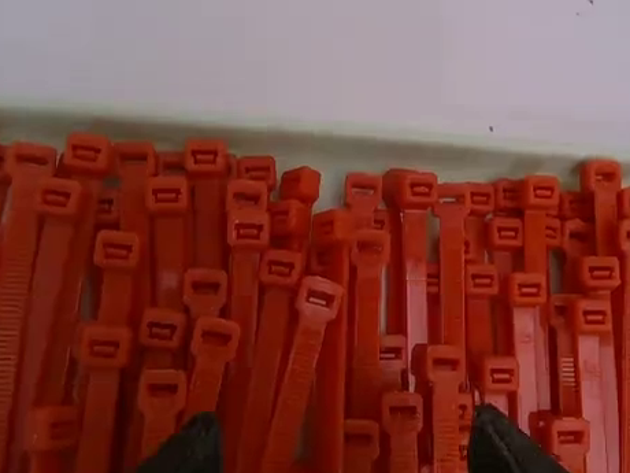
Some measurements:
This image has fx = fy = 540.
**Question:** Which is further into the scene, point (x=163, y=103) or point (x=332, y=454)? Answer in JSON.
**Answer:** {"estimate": "point (x=163, y=103)"}

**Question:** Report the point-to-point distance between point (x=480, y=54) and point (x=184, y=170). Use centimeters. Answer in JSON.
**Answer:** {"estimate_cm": 9.5}

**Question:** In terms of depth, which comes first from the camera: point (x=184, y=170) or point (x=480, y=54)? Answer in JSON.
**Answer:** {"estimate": "point (x=184, y=170)"}

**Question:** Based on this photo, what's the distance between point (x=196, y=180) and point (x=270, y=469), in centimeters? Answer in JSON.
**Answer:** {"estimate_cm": 6.6}

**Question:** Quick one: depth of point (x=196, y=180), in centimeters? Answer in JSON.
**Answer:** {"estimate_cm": 12.6}

